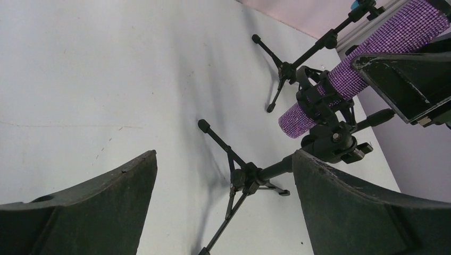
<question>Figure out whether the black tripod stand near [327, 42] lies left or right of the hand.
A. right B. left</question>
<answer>A. right</answer>
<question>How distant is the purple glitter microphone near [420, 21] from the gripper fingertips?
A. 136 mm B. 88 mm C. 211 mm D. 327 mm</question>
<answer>C. 211 mm</answer>
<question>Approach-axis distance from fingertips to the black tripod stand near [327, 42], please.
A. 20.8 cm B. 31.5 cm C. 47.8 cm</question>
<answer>B. 31.5 cm</answer>
